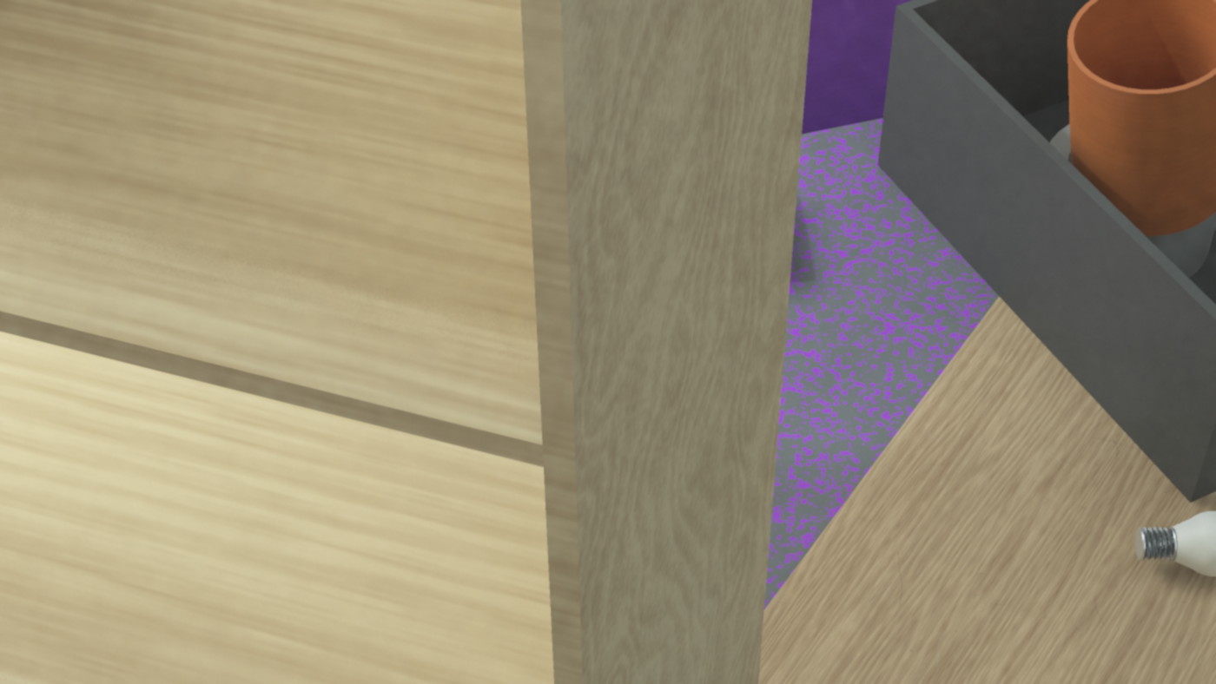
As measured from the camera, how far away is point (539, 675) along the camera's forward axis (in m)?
0.703

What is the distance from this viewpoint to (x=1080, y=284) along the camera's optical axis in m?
1.080

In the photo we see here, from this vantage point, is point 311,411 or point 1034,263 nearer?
point 311,411

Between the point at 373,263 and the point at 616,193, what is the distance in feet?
0.292

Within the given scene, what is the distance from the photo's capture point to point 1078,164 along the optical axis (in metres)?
1.115

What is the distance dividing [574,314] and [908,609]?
23.97 inches

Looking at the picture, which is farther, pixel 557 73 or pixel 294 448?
pixel 294 448

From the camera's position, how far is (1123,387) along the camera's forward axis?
42.37 inches

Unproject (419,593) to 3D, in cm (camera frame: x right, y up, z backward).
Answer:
(-6.8, -9.0, -72.8)

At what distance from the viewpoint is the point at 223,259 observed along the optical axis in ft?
1.691

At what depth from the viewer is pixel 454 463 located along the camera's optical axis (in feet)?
2.527

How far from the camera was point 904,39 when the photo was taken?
3.801 ft

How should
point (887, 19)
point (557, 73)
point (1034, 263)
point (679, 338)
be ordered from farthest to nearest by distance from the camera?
point (887, 19)
point (1034, 263)
point (679, 338)
point (557, 73)

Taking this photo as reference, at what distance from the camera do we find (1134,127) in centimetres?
105.5

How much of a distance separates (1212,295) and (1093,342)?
112mm

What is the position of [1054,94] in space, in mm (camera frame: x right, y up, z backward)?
(279, 155, -1267)

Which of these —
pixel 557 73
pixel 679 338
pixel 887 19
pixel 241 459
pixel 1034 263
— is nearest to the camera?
pixel 557 73

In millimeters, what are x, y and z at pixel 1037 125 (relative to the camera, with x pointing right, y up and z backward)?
(267, 134, -1261)

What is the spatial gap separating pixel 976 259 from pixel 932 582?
0.755 ft

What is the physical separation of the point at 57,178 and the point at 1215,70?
681 millimetres

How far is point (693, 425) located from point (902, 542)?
455 millimetres

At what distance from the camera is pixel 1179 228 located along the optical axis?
111.1 cm

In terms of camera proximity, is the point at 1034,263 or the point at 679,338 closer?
the point at 679,338
